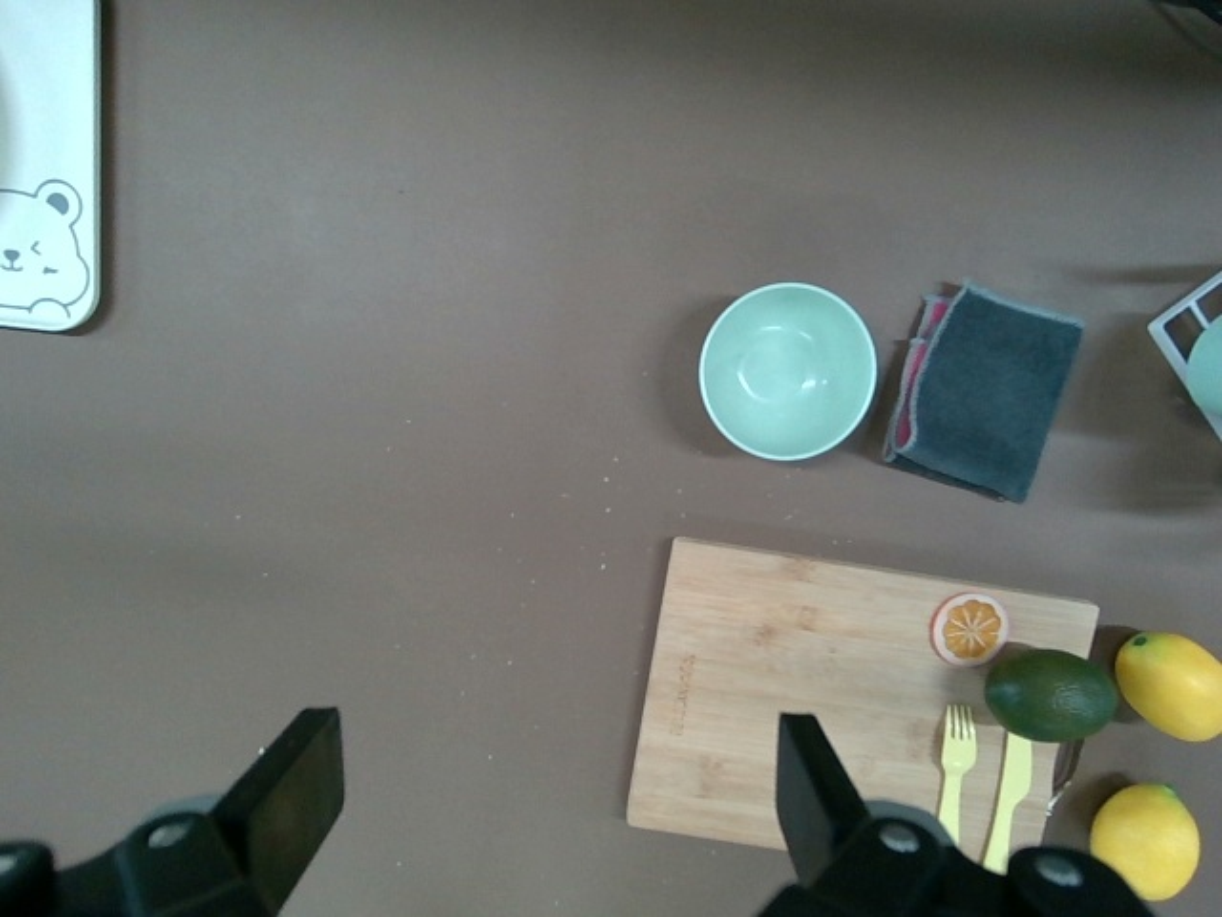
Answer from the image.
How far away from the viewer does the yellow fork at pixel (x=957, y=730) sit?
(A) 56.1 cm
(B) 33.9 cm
(A)
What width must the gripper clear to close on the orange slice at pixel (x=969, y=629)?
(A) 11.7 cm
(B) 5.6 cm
(B)
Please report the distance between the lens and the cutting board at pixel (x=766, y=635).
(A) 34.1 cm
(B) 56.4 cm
(B)
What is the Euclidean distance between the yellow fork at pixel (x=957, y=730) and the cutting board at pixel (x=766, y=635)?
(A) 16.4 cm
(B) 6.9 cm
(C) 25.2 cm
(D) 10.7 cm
(A)
